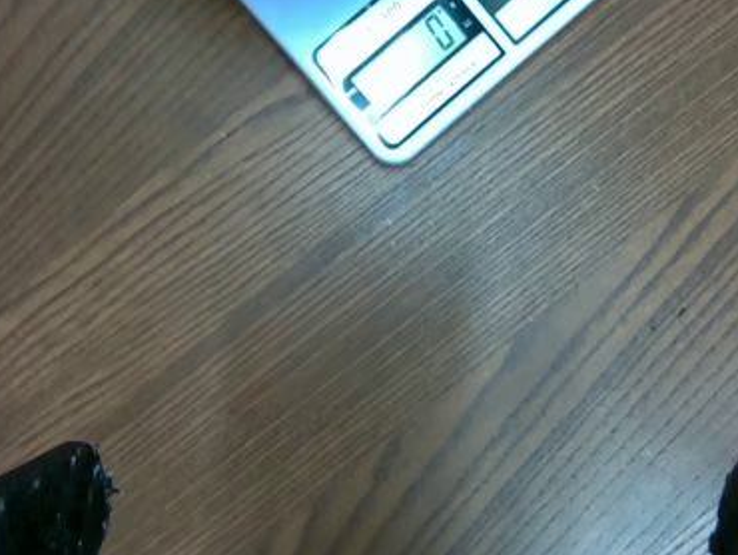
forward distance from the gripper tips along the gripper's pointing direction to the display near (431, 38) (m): 0.228
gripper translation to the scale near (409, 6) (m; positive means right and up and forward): -0.006, 0.043, 0.232
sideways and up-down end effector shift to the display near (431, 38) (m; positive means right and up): 0.004, 0.030
